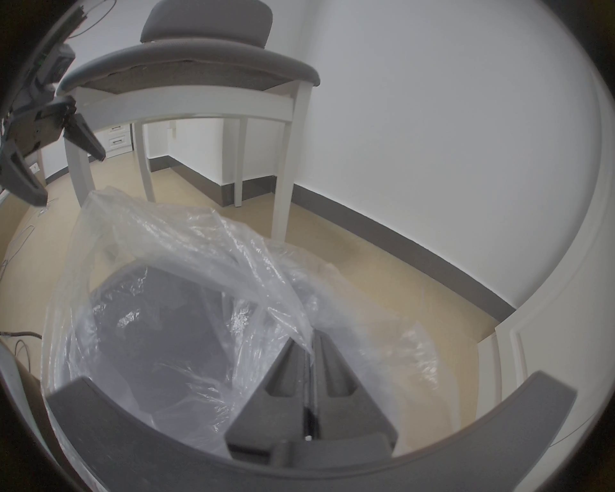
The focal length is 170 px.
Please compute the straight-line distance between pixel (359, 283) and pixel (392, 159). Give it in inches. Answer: Best guess: 16 inches.
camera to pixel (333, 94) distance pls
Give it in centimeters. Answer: Its depth is about 46 centimeters.
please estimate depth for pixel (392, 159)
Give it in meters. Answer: Approximately 0.47 meters.
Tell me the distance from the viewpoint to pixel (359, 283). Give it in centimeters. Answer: Around 46 centimeters.
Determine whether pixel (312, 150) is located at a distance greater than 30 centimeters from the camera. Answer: Yes
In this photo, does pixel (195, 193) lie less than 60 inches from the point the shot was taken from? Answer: Yes
